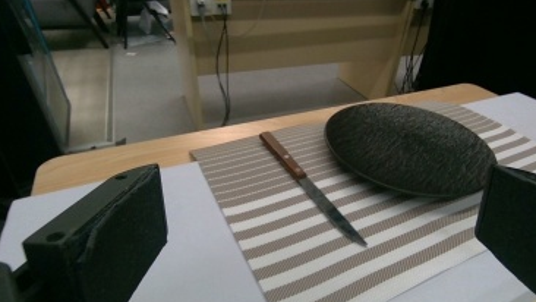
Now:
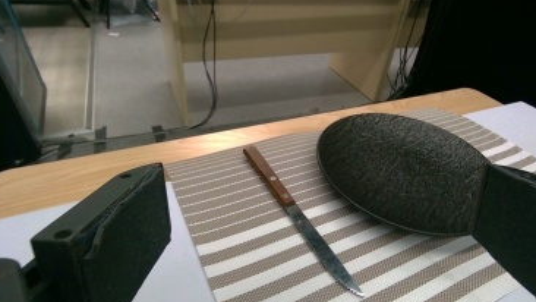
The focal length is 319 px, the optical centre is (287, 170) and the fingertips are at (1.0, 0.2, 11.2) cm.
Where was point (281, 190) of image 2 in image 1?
[294, 166]
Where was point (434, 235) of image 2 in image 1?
[431, 197]
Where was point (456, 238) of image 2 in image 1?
[451, 202]
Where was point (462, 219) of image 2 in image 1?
[455, 185]
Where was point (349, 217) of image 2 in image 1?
[355, 187]
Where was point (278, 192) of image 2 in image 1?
[292, 167]
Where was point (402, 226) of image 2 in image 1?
[401, 189]
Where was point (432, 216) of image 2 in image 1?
[429, 183]
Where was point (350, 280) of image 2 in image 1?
[356, 234]
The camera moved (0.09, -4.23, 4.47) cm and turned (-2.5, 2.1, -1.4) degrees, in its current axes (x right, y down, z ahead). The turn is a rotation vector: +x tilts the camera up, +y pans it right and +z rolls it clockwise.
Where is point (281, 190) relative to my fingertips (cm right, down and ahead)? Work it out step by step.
In image 1: (294, 166)
Lens distortion: small
With the camera's turn undone = (294, 166) rotated by (2.5, -2.1, 1.4) degrees = (283, 152)
Disparity in y = 152 − 190 = -38 px
Pixels from centre = 152 − 170 = -18 px
Depth = (focal length × move down − pixels from centre × move ahead) / disparity = (319 × (-4.23) − (-18) × 4.47) / (-38) = (-1349.37 − (-80.46)) / (-38) = -1268.91 / (-38) = 33.4 cm
Right of the camera = (x − centre x) × depth / focal length = (281 − 287) × 33.4 / 319 = -0.6 cm
Down from the camera = (y − centre y) × depth / focal length = (190 − 170) × 33.4 / 319 = 2.1 cm
Offset = (right, down, depth) − fingertips = (-0.6, 2.1, 33.4) − (1.0, 0.2, 11.2) = (-1.6, 1.9, 22.2) cm
Is that point where the fingertips would close? no
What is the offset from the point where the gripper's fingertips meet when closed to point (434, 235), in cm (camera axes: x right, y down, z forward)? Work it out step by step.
In image 1: (431, 197)
Lens distortion: small
With the camera's turn undone = (431, 197) rotated by (2.5, -2.1, 1.4) degrees = (416, 186)
Disparity in y = 186 − 235 = -49 px
Pixels from centre = 186 − 170 = 16 px
Depth = (focal length × move down − pixels from centre × move ahead) / disparity = (319 × (-4.23) − 16 × 4.47) / (-49) = (-1349.37 − 71.52) / (-49) = -1420.89 / (-49) = 29.0 cm
Right of the camera = (x − centre x) × depth / focal length = (434 − 287) × 29.0 / 319 = 13.4 cm
Down from the camera = (y − centre y) × depth / focal length = (235 − 170) × 29.0 / 319 = 5.9 cm
Offset = (right, down, depth) − fingertips = (13.4, 5.9, 29.0) − (1.0, 0.2, 11.2) = (12.4, 5.7, 17.8) cm
Is that point where the fingertips would close? no
